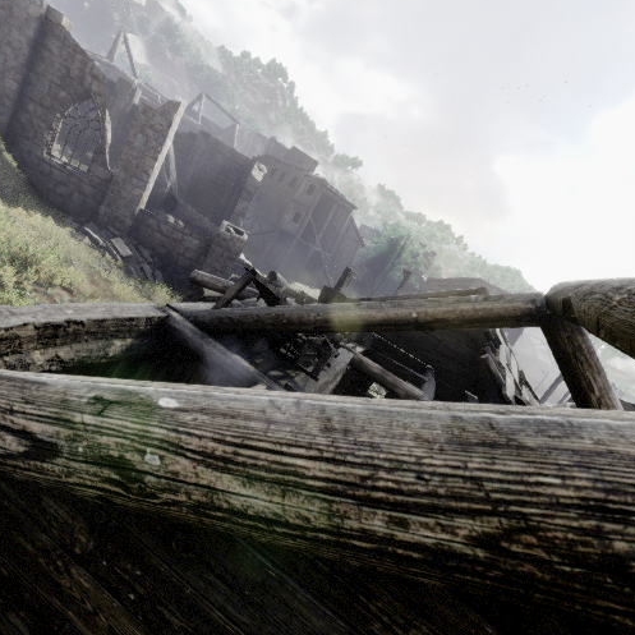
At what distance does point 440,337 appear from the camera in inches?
571

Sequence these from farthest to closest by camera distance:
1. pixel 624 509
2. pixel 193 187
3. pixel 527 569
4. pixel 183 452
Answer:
pixel 193 187, pixel 183 452, pixel 527 569, pixel 624 509

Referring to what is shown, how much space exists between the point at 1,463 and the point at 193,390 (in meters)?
0.74

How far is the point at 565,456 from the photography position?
0.78 m

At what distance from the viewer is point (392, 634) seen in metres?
1.09

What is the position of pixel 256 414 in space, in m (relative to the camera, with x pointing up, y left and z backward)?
(-0.26, 0.16, -1.06)

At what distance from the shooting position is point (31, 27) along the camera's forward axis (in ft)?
48.3

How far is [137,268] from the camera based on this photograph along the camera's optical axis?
1645 cm

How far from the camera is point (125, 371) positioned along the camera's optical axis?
21.0 feet

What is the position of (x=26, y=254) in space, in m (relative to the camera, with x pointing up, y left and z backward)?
(1.77, 8.32, -11.30)

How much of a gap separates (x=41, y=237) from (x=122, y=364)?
32.9 ft

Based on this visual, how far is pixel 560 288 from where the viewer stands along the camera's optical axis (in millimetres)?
4520

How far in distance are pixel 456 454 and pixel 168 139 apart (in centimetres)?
1909

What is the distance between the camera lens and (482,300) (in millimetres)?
5257

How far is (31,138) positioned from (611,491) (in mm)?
20715

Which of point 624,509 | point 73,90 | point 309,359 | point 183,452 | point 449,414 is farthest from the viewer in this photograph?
point 73,90

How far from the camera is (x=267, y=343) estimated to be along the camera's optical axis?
806 cm

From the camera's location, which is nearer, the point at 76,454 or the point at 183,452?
the point at 183,452

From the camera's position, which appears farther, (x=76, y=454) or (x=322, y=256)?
(x=322, y=256)

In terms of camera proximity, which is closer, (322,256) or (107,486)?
(107,486)

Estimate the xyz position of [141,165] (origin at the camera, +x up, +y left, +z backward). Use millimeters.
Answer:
(6227, 7293, -16777)

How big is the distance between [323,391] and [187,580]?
6.93 m

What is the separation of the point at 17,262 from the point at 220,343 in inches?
329
